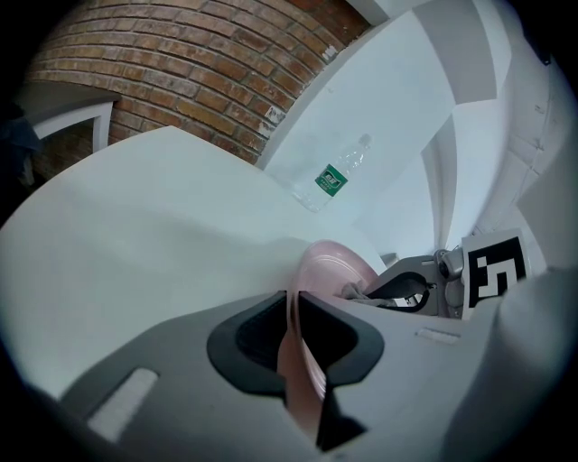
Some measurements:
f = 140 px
**Check whether the camera can see a pink plate. Answer yes or no.**
yes

**Of the surface at x=228, y=163 and the surface at x=409, y=234, which sits deeper in the scene?**
the surface at x=409, y=234

